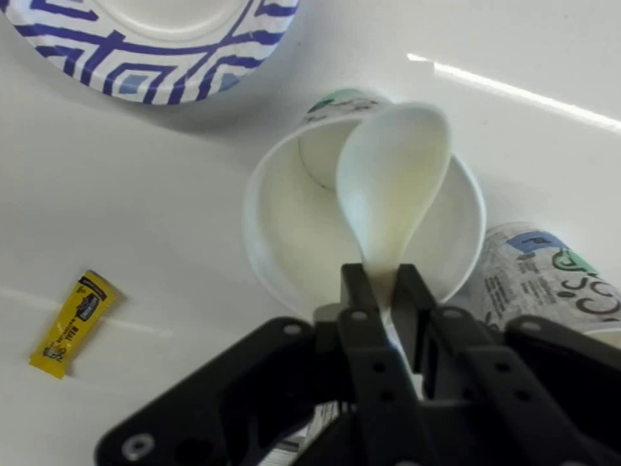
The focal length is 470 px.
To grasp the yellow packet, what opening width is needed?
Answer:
24 mm
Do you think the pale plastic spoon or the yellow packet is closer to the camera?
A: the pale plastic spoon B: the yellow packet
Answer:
A
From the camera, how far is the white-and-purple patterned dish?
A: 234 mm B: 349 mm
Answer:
A
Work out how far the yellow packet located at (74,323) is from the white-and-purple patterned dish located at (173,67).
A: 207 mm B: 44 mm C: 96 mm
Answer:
A
